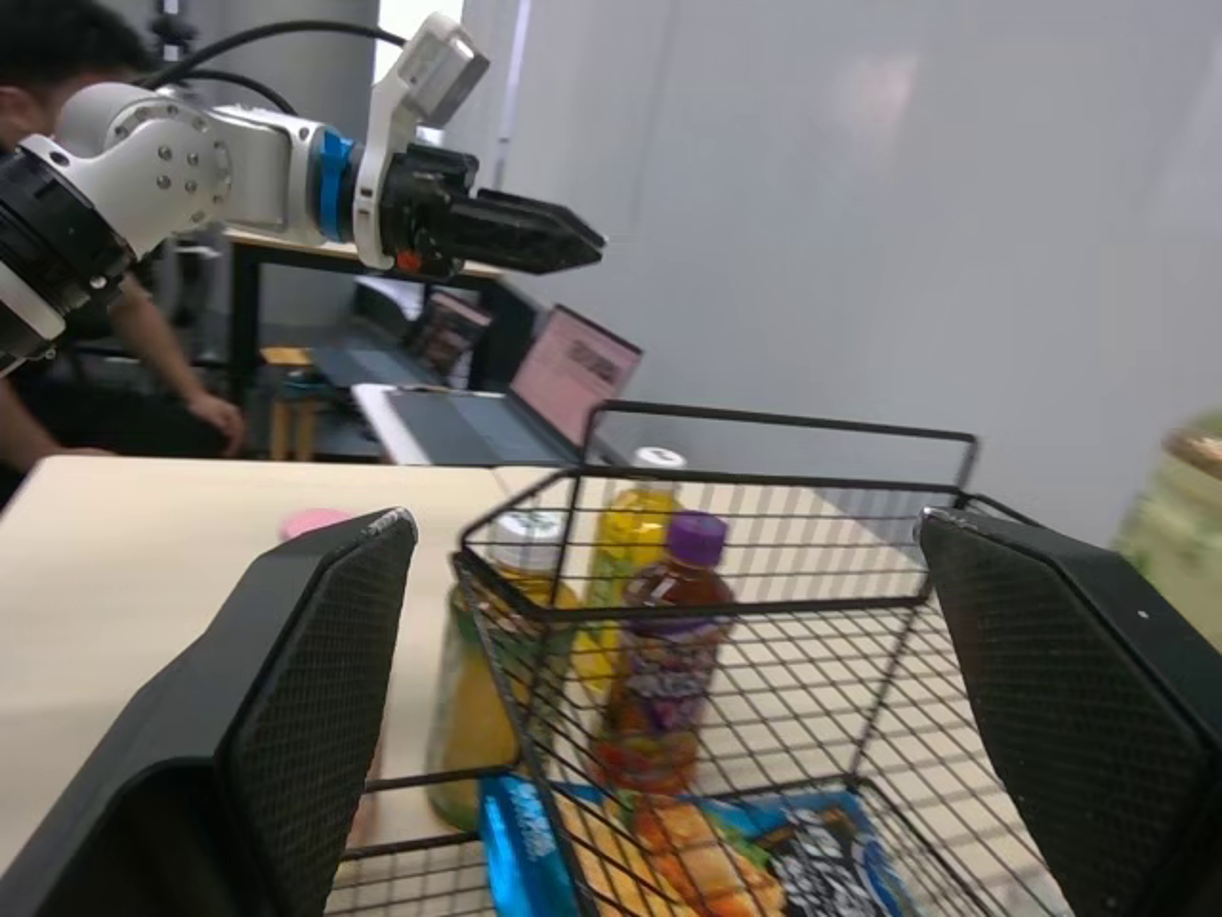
Which way does the cap at (697, 533) need to move relative to the camera to reach the laptop, farther or closer? Answer: Farther
Check this for me: is the cap at (697, 533) narrower than 5.5 cm? Answer: Yes
Against the laptop as a reference, what is the depth of the purple-capped bottle at (646, 740) relative to the camera? Answer farther or closer. Answer: Closer
in the photo, does the yellow bottle at (631, 543) have to go down or up to get to the purple-capped bottle at (646, 740)? Answer: Down
Does moving the laptop to where the yellow bottle at (631, 543) is mean moving it farther from the camera or closer to the camera? Answer: Closer
Looking at the picture, is the laptop down or up from the cap at (697, 533)? Just say which. Answer: Up
